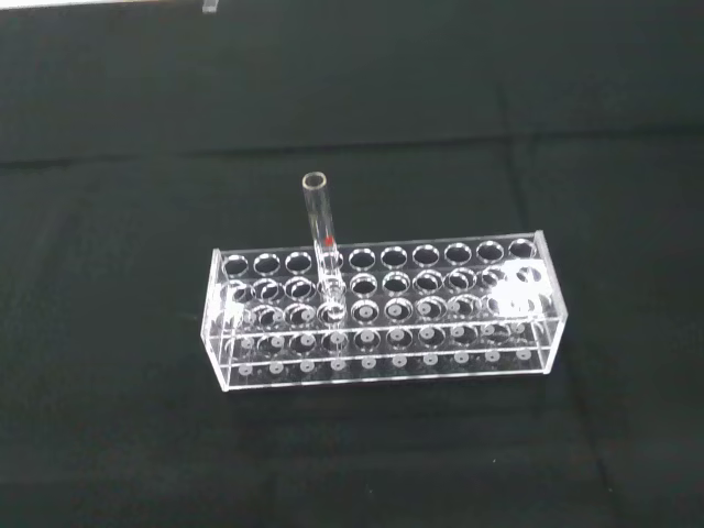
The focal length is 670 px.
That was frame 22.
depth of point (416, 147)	27.4 inches
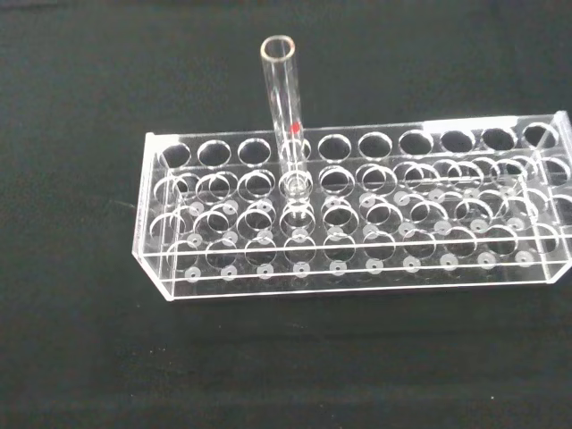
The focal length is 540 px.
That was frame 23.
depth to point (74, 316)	13.9 inches
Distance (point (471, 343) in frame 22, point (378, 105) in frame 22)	13.8 inches
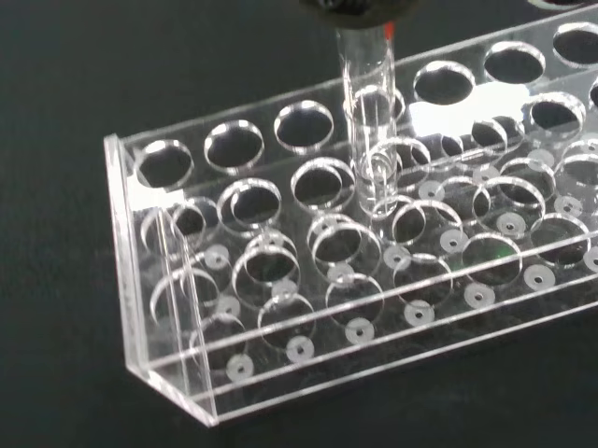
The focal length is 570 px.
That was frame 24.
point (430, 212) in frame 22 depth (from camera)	24.9 inches
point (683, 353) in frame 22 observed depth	20.5 inches
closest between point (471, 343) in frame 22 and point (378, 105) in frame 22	point (471, 343) in frame 22
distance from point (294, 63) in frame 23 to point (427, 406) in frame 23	8.1 inches
